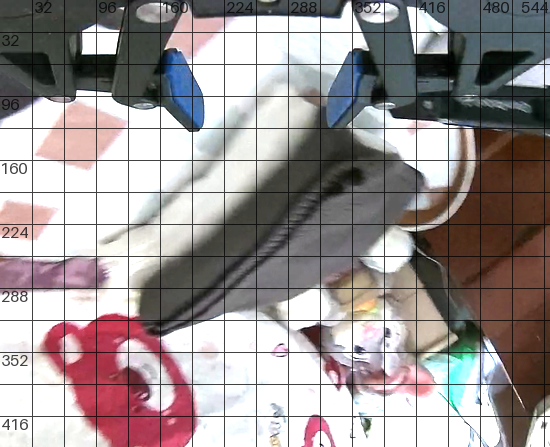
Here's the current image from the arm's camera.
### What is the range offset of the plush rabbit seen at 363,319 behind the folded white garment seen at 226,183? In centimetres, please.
38.9 centimetres.

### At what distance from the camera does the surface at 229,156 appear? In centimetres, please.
38.3 centimetres.

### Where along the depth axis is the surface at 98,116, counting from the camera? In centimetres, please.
29.5 centimetres.

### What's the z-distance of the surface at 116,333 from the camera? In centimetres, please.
49.2 centimetres.

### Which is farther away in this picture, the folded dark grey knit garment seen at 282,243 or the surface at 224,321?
The surface at 224,321.

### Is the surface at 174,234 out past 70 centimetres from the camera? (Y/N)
N.

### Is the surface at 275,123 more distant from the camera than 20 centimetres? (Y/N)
Y.

